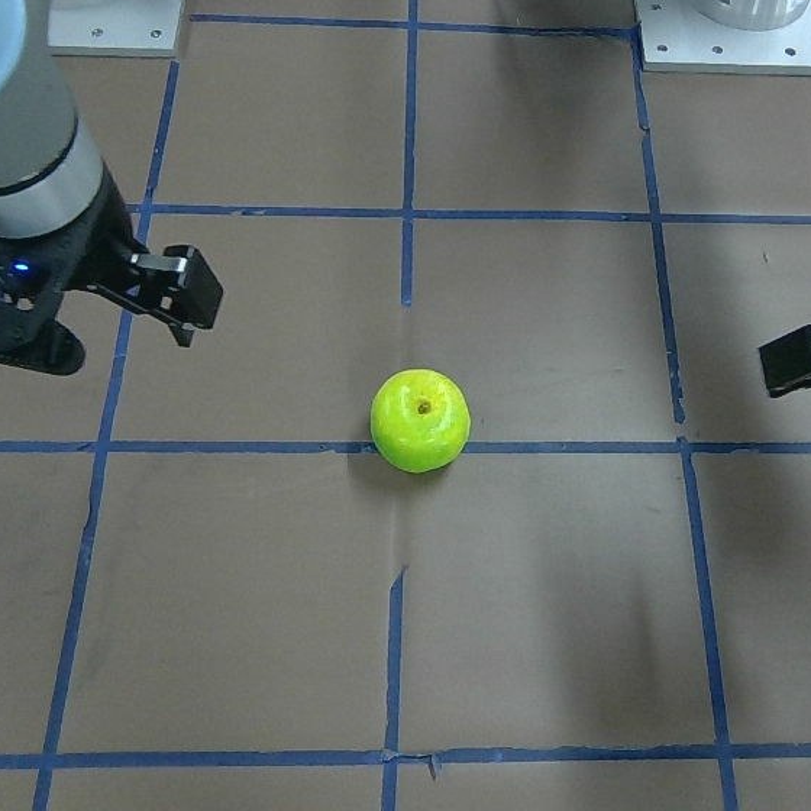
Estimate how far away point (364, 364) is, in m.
0.892
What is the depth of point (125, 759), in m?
0.723
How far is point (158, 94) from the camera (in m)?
1.035
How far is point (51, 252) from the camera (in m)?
0.506
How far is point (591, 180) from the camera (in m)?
0.998
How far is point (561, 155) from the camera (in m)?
1.016
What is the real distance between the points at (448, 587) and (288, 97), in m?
0.521
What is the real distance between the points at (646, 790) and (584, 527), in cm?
19.7
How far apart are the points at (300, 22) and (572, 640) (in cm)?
69.5
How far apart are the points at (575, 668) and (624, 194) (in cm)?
44.8
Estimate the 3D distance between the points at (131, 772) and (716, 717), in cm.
42.9
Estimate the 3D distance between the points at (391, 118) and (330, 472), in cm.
38.1
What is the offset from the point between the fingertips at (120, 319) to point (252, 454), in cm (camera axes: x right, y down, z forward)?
5.0, 11.6, 16.6
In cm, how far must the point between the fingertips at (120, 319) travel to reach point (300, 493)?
23.3
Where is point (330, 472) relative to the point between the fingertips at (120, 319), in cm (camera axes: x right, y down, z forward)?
11.5, 13.1, 16.4
